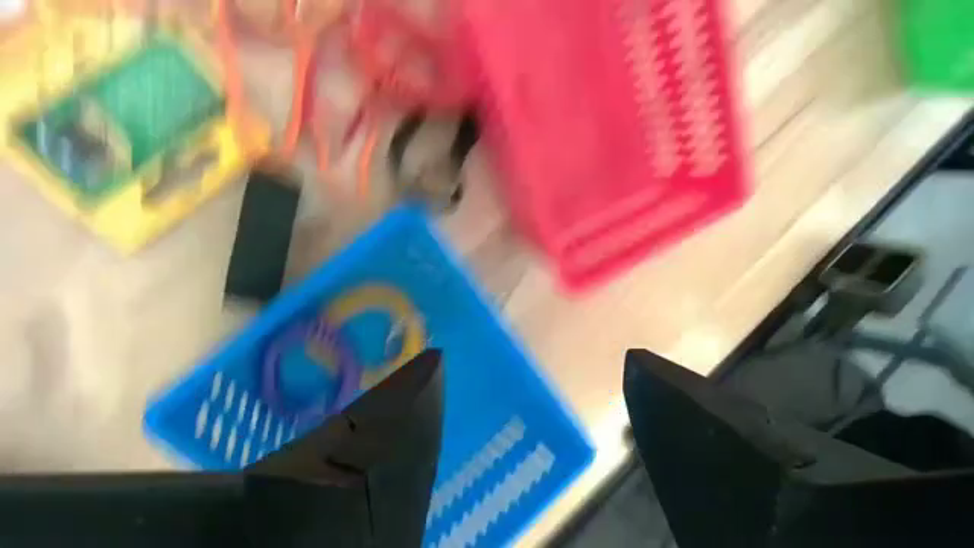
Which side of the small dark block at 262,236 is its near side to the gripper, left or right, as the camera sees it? right
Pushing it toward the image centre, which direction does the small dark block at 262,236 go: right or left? right
